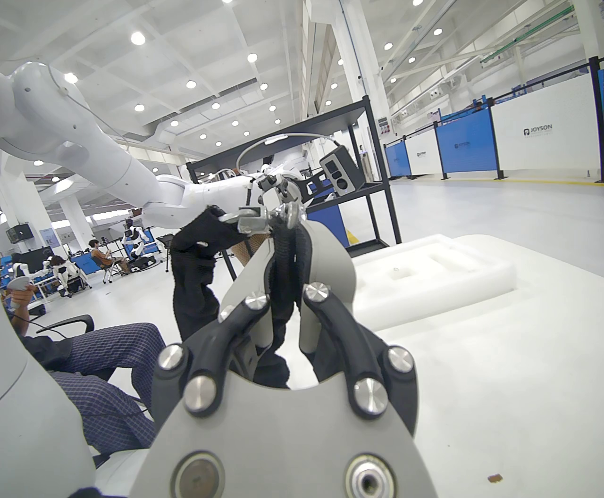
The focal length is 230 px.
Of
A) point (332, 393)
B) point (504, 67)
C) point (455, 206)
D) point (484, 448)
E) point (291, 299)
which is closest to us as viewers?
point (332, 393)

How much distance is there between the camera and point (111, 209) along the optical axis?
543.7 cm

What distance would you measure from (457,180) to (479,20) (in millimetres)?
3710

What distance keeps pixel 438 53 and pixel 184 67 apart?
565.0 cm

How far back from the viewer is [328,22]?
3.44 m

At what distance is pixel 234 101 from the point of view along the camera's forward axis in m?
5.61

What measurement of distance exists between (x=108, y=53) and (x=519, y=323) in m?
5.49

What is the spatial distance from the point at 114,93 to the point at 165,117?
139.1 centimetres

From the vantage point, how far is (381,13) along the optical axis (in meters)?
3.82

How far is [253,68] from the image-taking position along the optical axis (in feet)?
16.09

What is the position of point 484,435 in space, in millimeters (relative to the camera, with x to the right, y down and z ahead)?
(171, 177, 183)

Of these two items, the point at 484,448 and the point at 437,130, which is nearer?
the point at 484,448

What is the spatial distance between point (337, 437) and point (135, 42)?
207.62 inches

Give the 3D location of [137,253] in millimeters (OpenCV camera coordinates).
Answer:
(-3145, 251, 4343)

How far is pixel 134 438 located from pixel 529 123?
130.72 inches

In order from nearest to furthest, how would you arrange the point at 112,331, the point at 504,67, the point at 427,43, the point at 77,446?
the point at 77,446
the point at 112,331
the point at 504,67
the point at 427,43

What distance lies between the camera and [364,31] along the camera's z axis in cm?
342.4

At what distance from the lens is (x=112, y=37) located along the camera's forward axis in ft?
10.10

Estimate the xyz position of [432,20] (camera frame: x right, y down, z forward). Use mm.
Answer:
(2263, -3663, 3397)

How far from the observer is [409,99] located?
5295 millimetres

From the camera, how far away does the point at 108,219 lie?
5.31m

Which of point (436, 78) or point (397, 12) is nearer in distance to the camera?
point (397, 12)

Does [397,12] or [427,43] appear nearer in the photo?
[397,12]
